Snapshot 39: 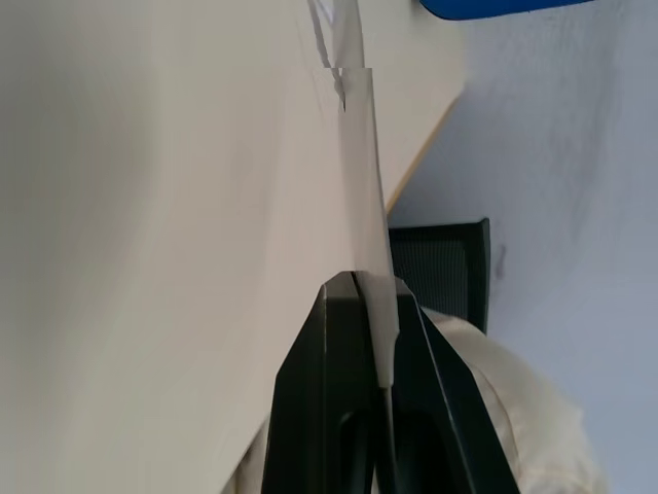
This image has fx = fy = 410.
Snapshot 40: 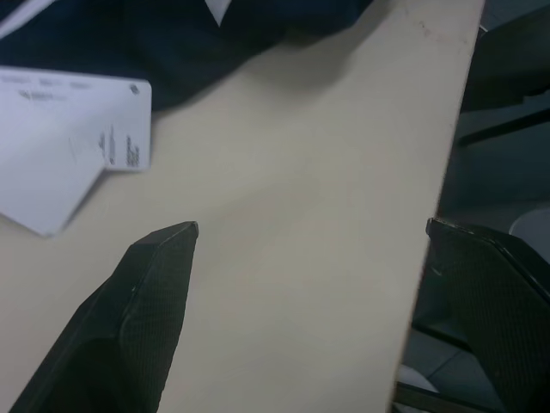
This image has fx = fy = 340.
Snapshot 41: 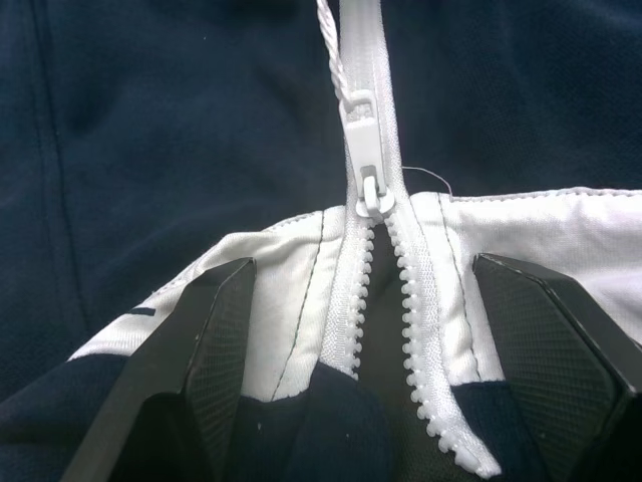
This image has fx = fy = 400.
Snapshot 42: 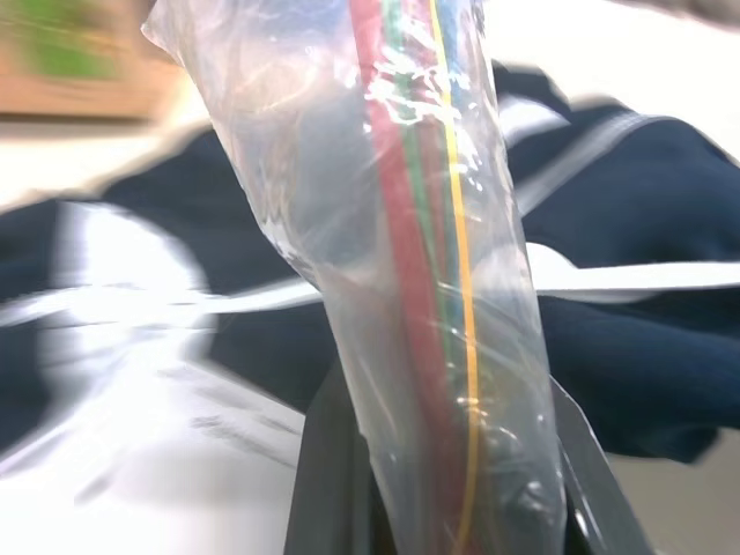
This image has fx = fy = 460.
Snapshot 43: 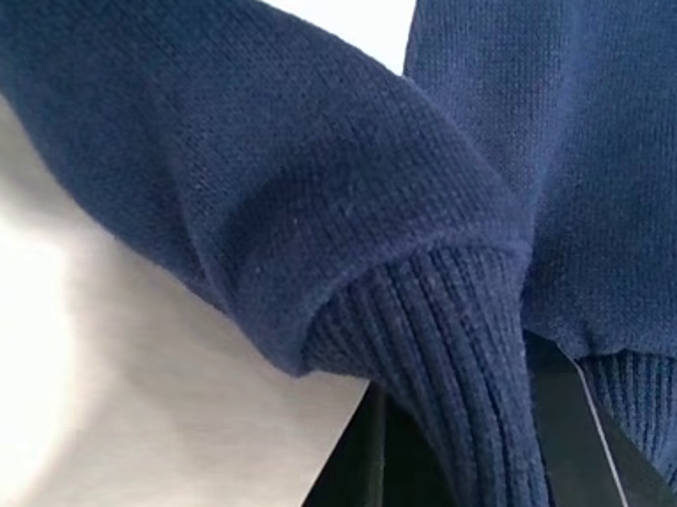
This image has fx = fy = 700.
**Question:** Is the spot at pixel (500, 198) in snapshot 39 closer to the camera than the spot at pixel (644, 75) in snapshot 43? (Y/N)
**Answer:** N

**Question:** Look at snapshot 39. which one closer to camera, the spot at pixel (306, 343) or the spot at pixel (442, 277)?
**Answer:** the spot at pixel (306, 343)

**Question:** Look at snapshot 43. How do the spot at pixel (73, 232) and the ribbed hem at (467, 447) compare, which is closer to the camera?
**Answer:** the ribbed hem at (467, 447)

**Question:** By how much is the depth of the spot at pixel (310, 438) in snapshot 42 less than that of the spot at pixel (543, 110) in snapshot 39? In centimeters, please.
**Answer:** 70.8 cm

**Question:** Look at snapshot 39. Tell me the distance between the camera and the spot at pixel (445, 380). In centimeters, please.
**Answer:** 6.2 cm

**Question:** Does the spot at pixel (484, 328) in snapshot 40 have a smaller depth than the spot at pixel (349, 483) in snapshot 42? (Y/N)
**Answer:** N

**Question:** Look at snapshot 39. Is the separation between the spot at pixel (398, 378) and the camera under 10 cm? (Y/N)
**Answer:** Y

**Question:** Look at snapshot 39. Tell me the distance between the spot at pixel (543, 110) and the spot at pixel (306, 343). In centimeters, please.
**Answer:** 85.7 cm

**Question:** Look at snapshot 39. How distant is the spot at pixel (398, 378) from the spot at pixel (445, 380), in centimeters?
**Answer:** 0.7 cm

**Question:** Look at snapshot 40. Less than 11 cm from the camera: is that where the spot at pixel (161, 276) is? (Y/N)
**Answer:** Y

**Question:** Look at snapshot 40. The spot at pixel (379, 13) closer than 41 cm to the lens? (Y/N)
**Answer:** Y

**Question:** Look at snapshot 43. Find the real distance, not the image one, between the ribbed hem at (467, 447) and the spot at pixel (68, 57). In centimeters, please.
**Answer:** 5.4 cm

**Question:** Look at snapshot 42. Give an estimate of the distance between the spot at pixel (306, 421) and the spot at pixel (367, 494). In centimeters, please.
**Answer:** 1.2 cm

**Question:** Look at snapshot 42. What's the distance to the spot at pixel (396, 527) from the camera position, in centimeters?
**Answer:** 5.4 cm

